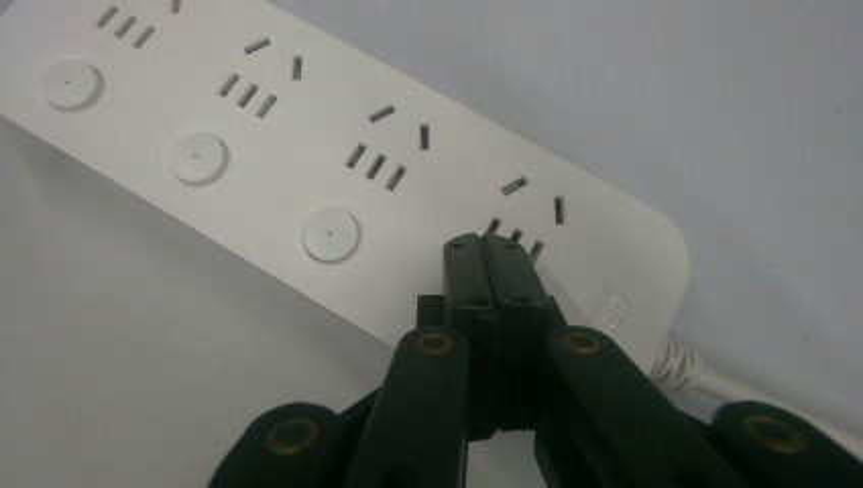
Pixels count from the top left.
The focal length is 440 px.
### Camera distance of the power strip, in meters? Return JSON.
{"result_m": 0.120}

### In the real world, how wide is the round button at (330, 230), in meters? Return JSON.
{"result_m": 0.014}

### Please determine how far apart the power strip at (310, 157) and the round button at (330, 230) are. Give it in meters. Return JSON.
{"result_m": 0.022}

